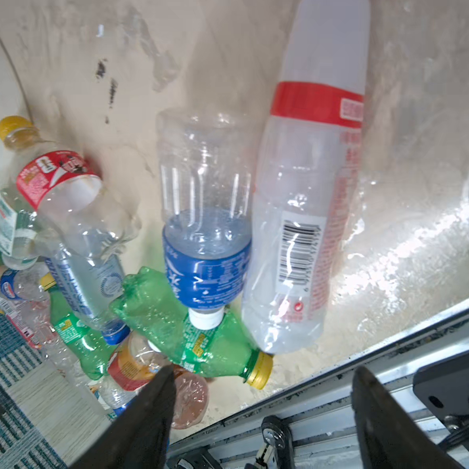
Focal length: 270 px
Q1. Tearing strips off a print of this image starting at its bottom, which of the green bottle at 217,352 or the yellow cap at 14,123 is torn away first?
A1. the green bottle

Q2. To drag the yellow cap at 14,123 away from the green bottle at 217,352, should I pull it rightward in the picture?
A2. no

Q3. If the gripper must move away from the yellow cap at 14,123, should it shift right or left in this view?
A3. right

